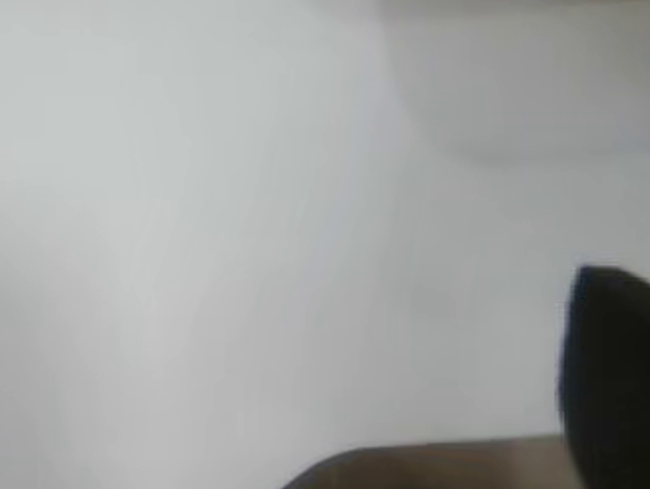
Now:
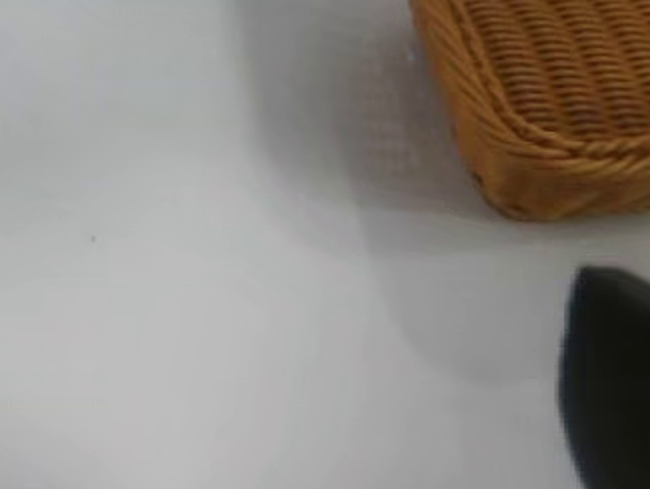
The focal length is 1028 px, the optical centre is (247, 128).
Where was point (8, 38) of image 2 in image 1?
out of view
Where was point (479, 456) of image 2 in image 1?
[485, 245]
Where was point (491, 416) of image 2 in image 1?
[502, 202]
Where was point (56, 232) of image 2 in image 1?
out of view
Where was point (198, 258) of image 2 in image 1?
[187, 13]
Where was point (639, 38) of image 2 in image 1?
out of view
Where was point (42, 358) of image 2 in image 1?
[11, 126]
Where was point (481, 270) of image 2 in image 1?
[508, 36]
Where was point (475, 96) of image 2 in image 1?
out of view
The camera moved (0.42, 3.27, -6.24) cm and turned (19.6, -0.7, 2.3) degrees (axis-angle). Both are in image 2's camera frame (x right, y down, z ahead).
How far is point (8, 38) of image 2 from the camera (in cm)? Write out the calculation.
In image 1: out of view, so can't triangulate
Depth ≈ 49.5 cm
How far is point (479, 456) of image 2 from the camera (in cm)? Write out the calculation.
In image 1: (485, 245)
Lens distortion: small
With the camera's turn undone = (485, 245) rotated by (-19.6, 0.7, -2.3) degrees = (537, 621)
Parallax in y = 621 - 456 = 165 px
Pixels from centre = 621 - 128 = 493 px
Depth = (focal length × move down - pixels from centre × move ahead) / parallax = (1028 × 3.27 - 493 × (-6.24)) / 165 = (3361.56 - (-3076.32)) / 165 = 6437.88 / 165 = 39.0 cm
